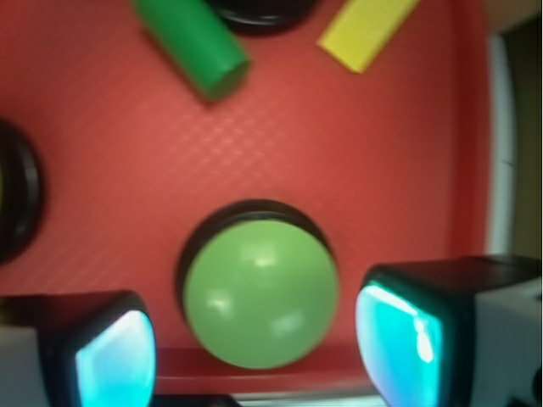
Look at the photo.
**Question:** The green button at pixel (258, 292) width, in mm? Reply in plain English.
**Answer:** In reality, the green button at pixel (258, 292) is 74 mm wide.

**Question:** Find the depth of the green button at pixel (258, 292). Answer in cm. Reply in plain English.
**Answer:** The range from the camera to the green button at pixel (258, 292) is 12.8 cm.

